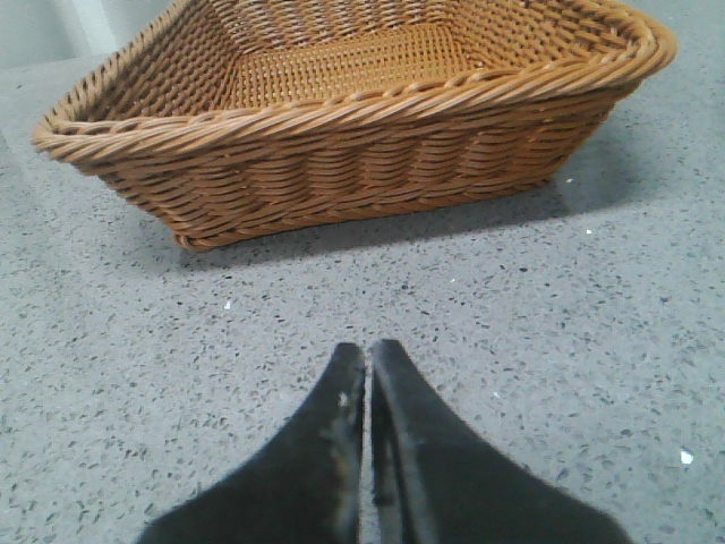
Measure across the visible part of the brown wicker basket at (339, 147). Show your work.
Actual size ≈ 21.6 cm
Edge pixels: (37, 125), (599, 125)
Size in the image = 599 − 37 = 562 px
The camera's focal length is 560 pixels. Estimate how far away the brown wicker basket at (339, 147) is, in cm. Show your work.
Depth = focal length × actual size ÷ size in the image = 560 × 21.6 ÷ 562 = 21.5 cm
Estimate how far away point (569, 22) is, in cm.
26.8
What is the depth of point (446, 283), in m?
0.209
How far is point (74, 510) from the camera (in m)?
0.153
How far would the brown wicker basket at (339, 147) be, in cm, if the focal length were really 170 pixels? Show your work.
Depth = focal length × actual size ÷ size in the image = 170 × 21.6 ÷ 562 = 6.5 cm
